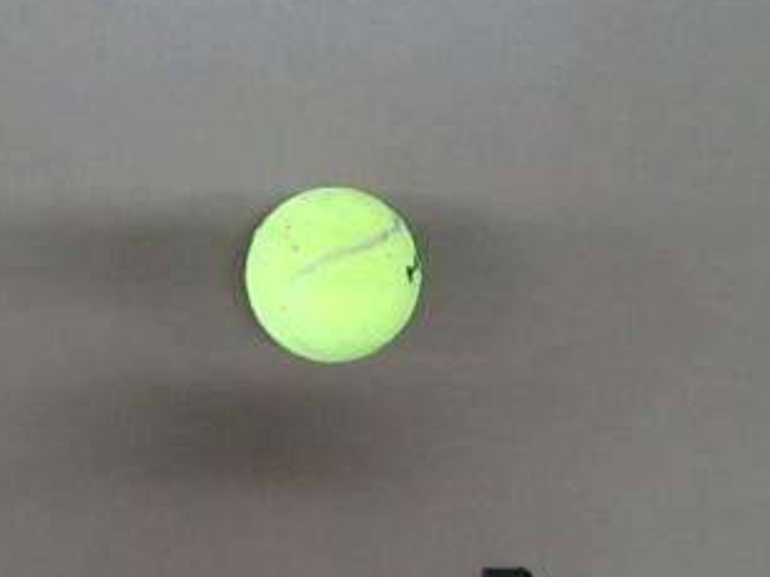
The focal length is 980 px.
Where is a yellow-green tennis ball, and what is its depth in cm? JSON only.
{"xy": [332, 267], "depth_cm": 33.4}
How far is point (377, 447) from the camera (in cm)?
38.2
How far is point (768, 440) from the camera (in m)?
0.38
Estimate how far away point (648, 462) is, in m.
0.38
